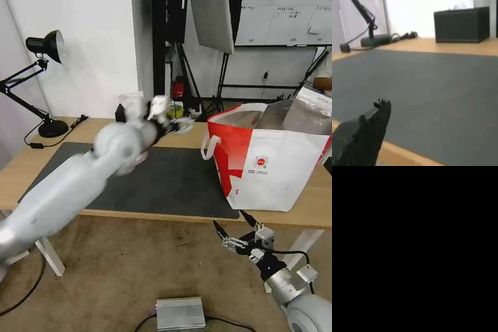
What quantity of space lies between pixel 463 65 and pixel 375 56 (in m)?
0.37

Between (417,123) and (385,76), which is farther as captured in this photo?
(385,76)

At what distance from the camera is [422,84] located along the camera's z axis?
48.1 cm

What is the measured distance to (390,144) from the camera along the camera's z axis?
1.008ft

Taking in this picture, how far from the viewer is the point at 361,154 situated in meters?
0.10

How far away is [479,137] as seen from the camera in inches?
10.66

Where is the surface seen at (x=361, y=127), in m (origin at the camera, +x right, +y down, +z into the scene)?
(-0.025, 0.016, 0.102)

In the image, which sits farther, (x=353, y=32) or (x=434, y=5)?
(x=353, y=32)

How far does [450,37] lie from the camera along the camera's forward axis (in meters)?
0.83

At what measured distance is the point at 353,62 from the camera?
0.76 metres

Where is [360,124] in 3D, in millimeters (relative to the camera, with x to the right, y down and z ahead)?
(-25, 15, 103)

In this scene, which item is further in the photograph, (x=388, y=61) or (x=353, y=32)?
(x=353, y=32)

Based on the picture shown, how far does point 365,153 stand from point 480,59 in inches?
20.53

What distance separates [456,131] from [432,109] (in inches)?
3.11

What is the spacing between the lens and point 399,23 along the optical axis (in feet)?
3.89

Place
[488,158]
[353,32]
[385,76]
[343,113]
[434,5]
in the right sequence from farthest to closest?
[353,32], [434,5], [385,76], [343,113], [488,158]

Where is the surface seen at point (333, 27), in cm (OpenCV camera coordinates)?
(-48.7, -25.4, 139.0)

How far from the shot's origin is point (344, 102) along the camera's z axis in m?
0.47

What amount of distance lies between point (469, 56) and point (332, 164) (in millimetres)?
573

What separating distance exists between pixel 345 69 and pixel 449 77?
1.181 ft

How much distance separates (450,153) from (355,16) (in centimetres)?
123.0

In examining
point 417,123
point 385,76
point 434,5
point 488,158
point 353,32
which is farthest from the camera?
point 353,32

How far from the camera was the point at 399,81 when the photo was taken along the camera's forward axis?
524mm
